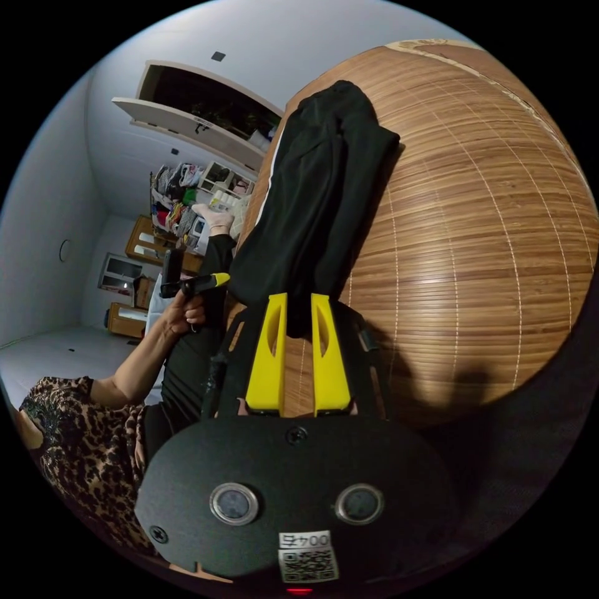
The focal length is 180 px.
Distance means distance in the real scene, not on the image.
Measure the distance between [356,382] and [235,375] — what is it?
0.05 m

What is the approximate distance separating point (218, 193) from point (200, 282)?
89.07 inches

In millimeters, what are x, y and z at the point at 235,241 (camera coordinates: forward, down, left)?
(706, -273, 292)

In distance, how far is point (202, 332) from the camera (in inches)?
15.87

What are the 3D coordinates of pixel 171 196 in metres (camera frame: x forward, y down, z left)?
(1.793, -1.519, 1.847)

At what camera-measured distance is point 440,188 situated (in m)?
0.13

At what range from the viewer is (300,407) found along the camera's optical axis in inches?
8.77

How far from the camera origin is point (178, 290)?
1.101 feet

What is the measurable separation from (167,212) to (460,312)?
3.29 m

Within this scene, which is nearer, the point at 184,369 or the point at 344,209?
the point at 344,209

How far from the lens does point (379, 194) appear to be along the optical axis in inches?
7.45

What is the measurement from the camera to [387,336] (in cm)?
15.9

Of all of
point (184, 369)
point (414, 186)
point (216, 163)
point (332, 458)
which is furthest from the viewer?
point (216, 163)

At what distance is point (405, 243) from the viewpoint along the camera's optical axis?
16.0 centimetres

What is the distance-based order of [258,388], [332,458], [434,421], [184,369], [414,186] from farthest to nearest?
[184,369] → [414,186] → [434,421] → [258,388] → [332,458]

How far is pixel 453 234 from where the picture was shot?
4.83 inches

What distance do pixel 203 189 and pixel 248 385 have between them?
2732 mm

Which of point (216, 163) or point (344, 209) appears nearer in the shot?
point (344, 209)

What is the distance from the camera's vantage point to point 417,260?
0.15 m

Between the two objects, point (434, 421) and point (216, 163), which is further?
point (216, 163)

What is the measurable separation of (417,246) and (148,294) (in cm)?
450.5

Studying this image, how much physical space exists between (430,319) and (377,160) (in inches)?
7.84

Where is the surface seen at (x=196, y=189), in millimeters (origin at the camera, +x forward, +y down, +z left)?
(1836, -1570, 1452)
